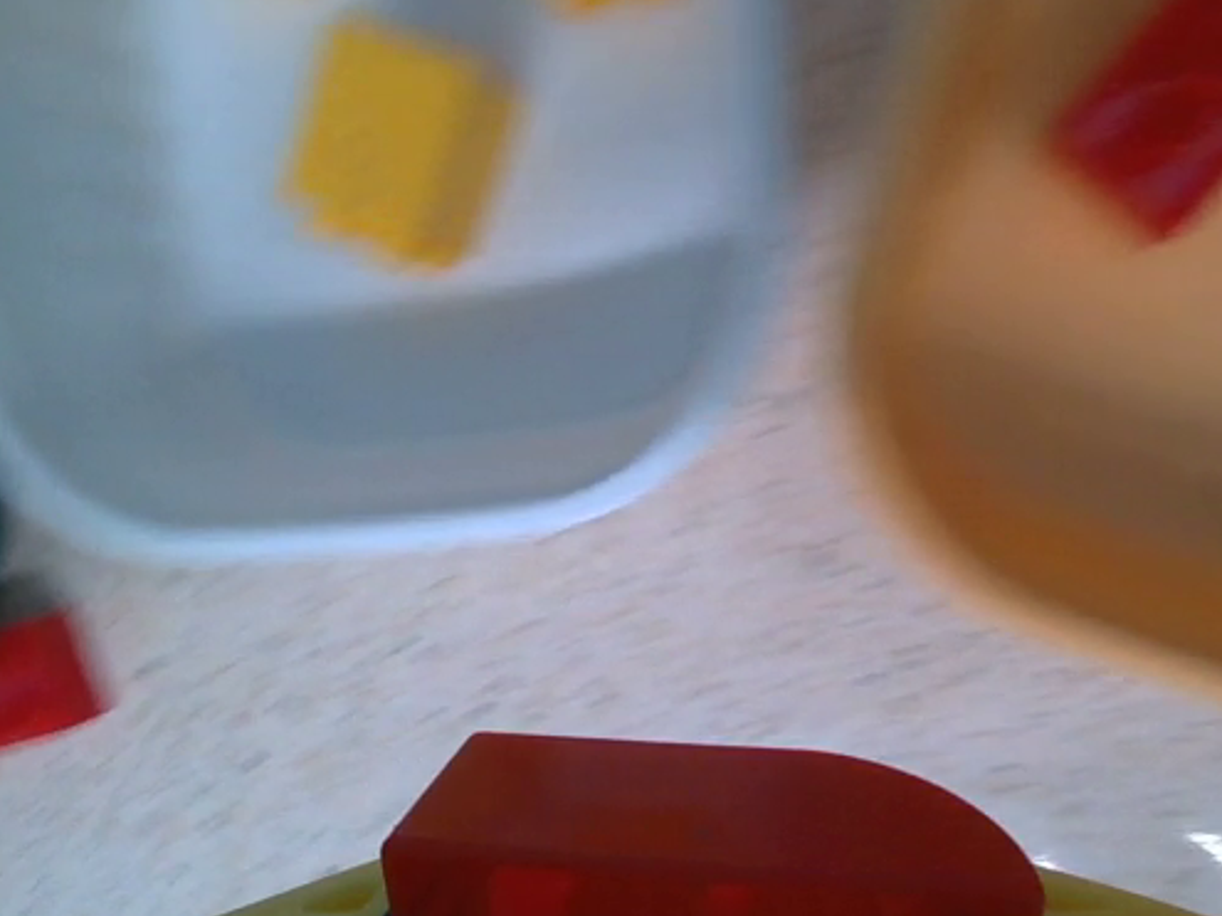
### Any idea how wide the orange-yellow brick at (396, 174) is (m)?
roughly 0.041 m

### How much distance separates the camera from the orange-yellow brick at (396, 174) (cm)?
roughly 19.4 cm

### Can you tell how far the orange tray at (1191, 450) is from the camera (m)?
roughly 0.205 m

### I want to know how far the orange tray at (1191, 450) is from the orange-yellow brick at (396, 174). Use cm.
roughly 17.5 cm

